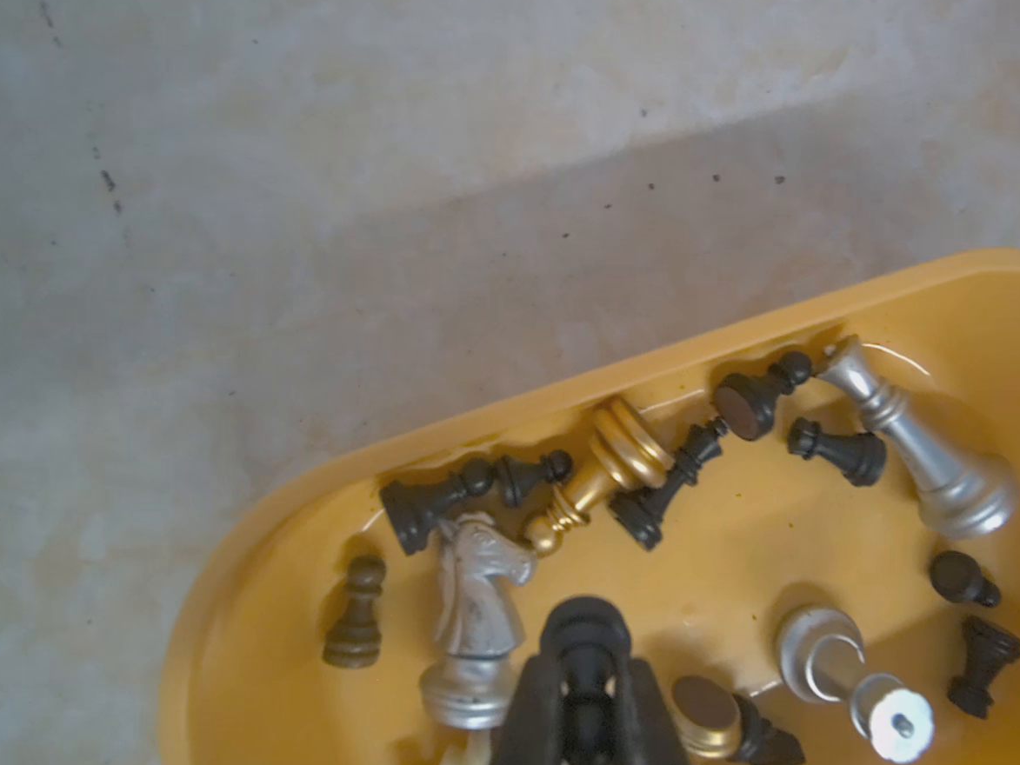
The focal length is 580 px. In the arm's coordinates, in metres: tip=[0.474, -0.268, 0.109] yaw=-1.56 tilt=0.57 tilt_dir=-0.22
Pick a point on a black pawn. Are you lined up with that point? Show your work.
Black pawn: pixel (583, 621)
Going straight down, the gripper lands at: (565, 668)
Error right in the image ~ 0.003 m
Error up in the image ~ 0.006 m
Image right, in the arm's axes = (cos(yaw), sin(yaw)) = (cos(-1.56), sin(-1.56)) = (0.011, -1.000)
Image up, in the arm's axes = (-sin(yaw), cos(yaw)) = (1.000, 0.011)
Move = error right * image right + error up * image up = 0.003 * (0.011, -1.000) + 0.006 * (1.000, 0.011) = (0.006, -0.003) m
Target = tip + move = (0.474, -0.268) + (0.006, -0.003) = (0.480, -0.271) m
Distance to move = sqrt(0.006**2 + (-0.003)**2) = 0.007 m
Lined up (within 0.02 m)? 0.007 < 0.02, so yes
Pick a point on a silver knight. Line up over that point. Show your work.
Silver knight: pixel (479, 608)
Going straight down, the gripper lands at: (565, 668)
Error right in the image ~ -0.014 m
Error up in the image ~ -0.015 m (as if seen from straight overhead; perspective puts the point's pixel above the landing spot)
Image right, in the arm's axes = (cos(yaw), sin(yaw)) = (cos(-1.56), sin(-1.56)) = (0.011, -1.000)
Image up, in the arm's axes = (-sin(yaw), cos(yaw)) = (1.000, 0.011)
Move = error right * image right + error up * image up = -0.014 * (0.011, -1.000) + (-0.015) * (1.000, 0.011) = (-0.015, 0.014) m
Target = tip + move = (0.474, -0.268) + (-0.015, 0.014) = (0.459, -0.254) m
Distance to move = sqrt((-0.015)**2 + 0.014**2) = 0.021 m
Lined up to begin with (within 0.02 m)? 0.021 >= 0.02, so no
